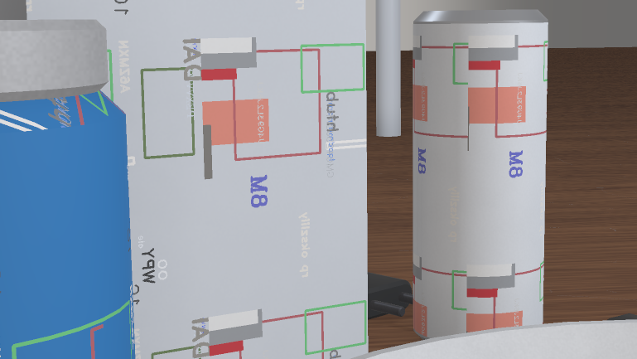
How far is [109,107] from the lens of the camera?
0.229 metres

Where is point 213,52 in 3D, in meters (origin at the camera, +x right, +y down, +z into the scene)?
(-0.028, -0.034, 0.295)

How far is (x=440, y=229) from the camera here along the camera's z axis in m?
0.433

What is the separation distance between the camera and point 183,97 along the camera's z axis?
29.2 cm

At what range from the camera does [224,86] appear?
0.976ft

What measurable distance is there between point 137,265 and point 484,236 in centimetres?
17.5

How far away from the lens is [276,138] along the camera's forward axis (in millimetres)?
307

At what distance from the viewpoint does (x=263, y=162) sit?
30.6 cm

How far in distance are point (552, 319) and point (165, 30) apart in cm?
26.4

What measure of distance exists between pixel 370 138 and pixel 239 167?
3.087 ft

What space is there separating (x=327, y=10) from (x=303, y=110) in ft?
0.094

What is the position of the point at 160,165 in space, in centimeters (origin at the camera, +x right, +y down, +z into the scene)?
(-4.1, -0.4, 29.1)

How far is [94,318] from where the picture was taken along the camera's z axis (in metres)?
0.220

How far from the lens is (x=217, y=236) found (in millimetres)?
302

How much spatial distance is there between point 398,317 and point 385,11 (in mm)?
789

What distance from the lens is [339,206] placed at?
12.59 inches

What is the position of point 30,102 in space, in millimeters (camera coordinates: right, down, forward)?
(-54, -14, 208)

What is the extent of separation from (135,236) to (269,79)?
0.056 metres
